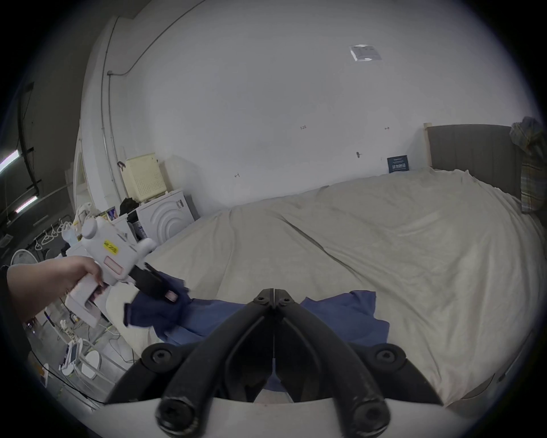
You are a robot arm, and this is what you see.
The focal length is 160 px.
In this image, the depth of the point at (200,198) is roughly 1.562 meters.
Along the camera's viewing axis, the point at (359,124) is 0.908 meters out.
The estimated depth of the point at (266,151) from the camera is 1.183 meters.
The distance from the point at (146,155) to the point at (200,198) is 0.766 meters.
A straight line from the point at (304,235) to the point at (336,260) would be 0.174 meters long.
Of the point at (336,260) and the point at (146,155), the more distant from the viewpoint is the point at (146,155).
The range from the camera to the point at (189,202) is 1.635 meters.
